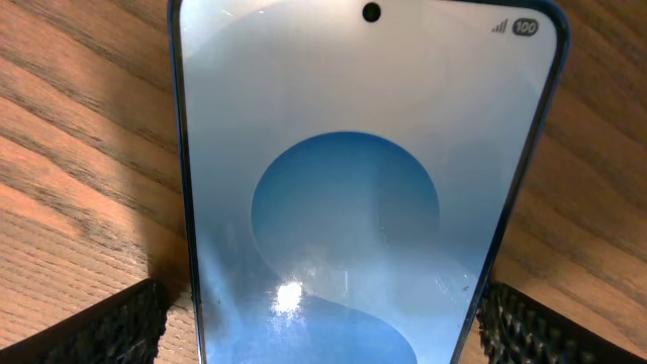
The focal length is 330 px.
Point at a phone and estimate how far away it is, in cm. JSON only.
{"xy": [362, 105], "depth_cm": 6.6}
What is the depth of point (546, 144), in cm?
7.8
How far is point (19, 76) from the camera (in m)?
0.072
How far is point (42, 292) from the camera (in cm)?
9.6
